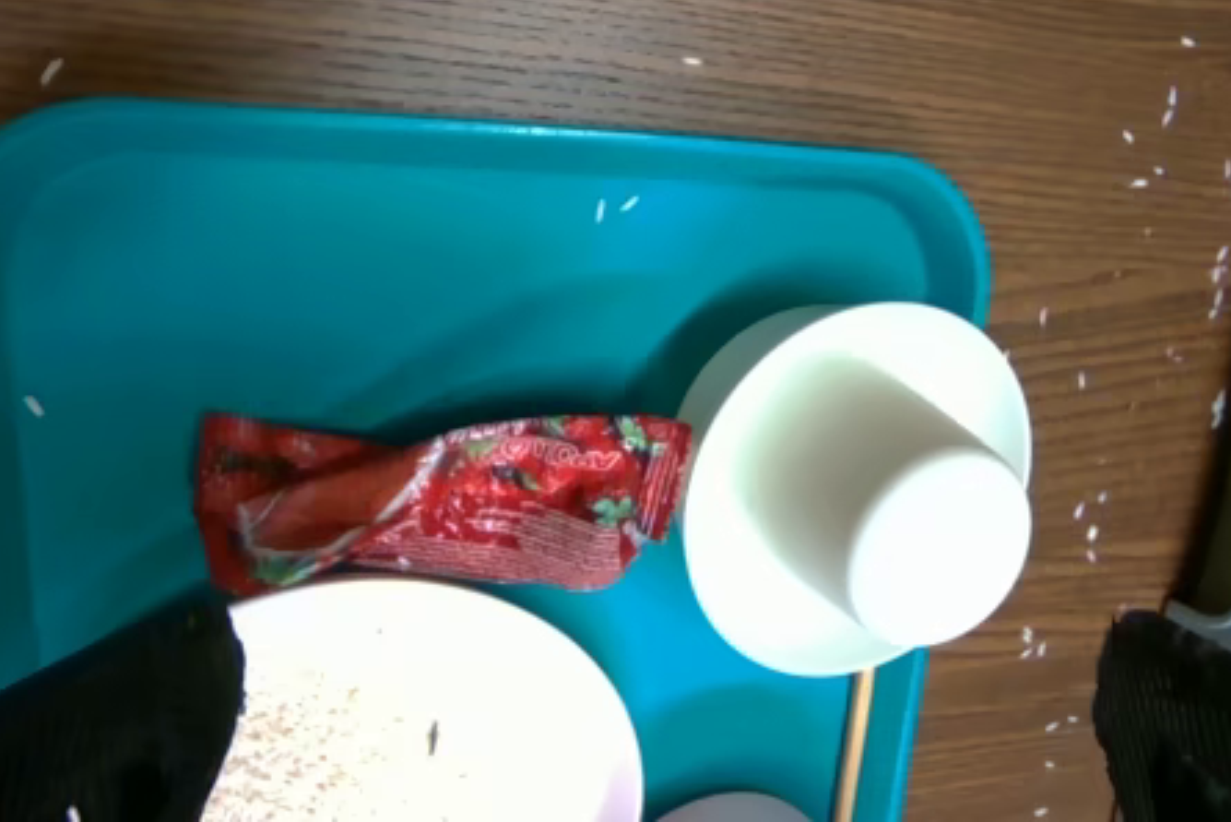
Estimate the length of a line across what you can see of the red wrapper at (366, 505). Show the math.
Actual size ≈ 13.0 cm
Endpoints: (195, 505), (676, 505)
Size in the image = 676 - 195 = 481 px
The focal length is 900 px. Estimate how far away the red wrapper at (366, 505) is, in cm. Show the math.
Depth = focal length * actual size / size in the image = 900 * 13.0 / 481 = 24.3 cm
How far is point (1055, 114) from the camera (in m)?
0.322
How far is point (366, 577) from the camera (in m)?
0.252
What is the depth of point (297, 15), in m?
0.236
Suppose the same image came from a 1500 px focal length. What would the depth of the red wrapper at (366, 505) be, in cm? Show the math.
Depth = focal length * actual size / size in the image = 1500 * 13.0 / 481 = 40.5 cm
